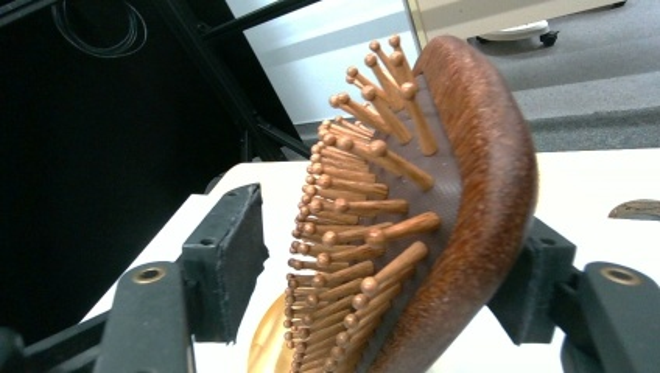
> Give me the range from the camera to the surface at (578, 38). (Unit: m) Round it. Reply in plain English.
The distance between the camera and the surface at (578, 38) comes out to 1.5 meters.
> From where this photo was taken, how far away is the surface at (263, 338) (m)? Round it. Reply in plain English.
In this image, the depth of the surface at (263, 338) is roughly 0.2 meters.
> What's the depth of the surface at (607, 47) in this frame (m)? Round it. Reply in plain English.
The surface at (607, 47) sits 1.3 meters from the camera.
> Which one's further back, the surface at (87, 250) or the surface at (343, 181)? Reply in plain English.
Of the surface at (87, 250) and the surface at (343, 181), the one sitting further away is the surface at (87, 250).
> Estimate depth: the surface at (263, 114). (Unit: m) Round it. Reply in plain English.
In camera coordinates, the surface at (263, 114) has a depth of 1.6 meters.
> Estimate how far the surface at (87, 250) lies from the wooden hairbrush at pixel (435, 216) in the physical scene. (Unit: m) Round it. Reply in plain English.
A straight line from the wooden hairbrush at pixel (435, 216) to the surface at (87, 250) would be 1.4 meters long.
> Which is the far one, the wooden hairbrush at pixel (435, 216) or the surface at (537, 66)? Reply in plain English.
Comparing the surface at (537, 66) and the wooden hairbrush at pixel (435, 216), the more distant object is the surface at (537, 66).
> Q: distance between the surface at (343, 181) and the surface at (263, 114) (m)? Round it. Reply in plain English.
Taking depth into account, the surface at (343, 181) and the surface at (263, 114) are 1.5 meters apart.
